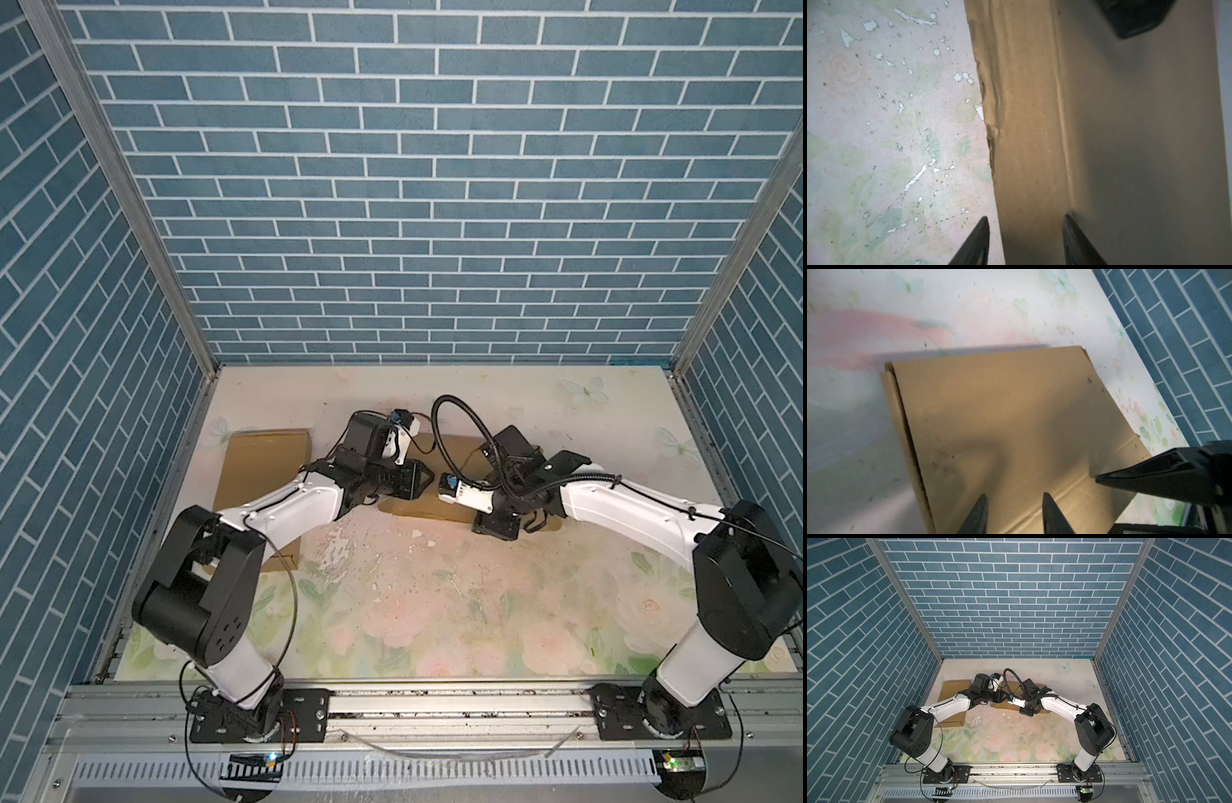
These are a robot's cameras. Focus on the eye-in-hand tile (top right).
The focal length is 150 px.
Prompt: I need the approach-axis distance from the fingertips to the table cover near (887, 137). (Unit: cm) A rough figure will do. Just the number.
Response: 7

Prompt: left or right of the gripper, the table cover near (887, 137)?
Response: left

